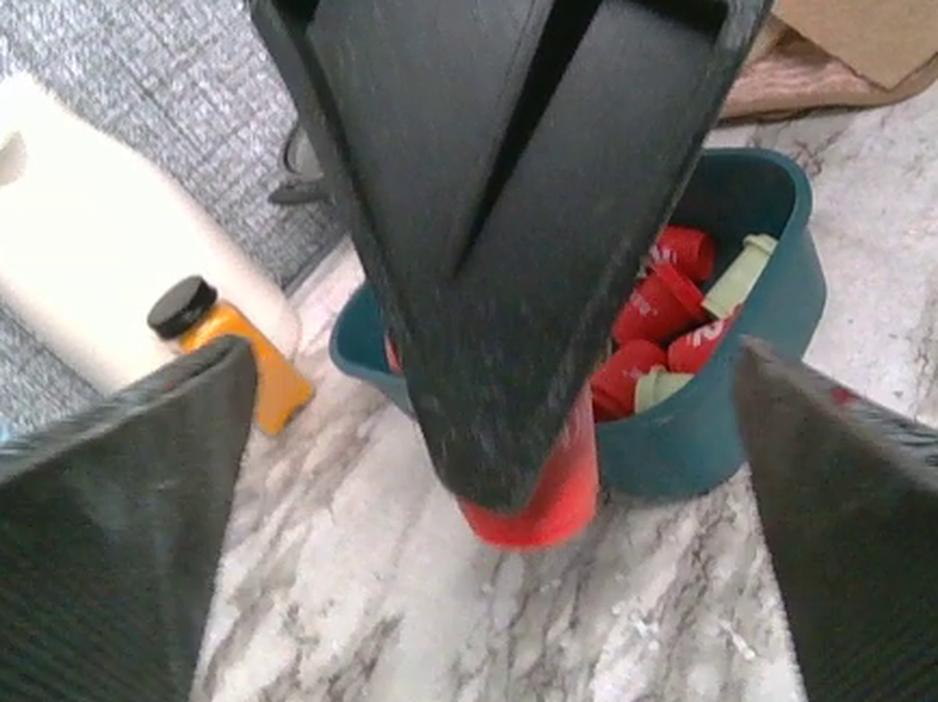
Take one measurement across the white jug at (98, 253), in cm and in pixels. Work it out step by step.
Physical size ~ 13.0 cm
Edge pixels: (26, 326), (174, 178)
Size in pixels = sqrt((174 - 26)**2 + (326 - 178)**2) = 209 px
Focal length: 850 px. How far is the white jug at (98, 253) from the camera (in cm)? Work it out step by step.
Distance from the camera = focal length * physical size / size in pixels = 850 * 13.0 / 209 = 52.9 cm
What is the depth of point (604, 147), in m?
0.108
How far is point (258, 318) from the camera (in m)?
0.576
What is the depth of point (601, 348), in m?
0.117
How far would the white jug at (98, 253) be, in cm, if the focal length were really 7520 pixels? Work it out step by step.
Distance from the camera = focal length * physical size / size in pixels = 7520 * 13.0 / 209 = 467.8 cm
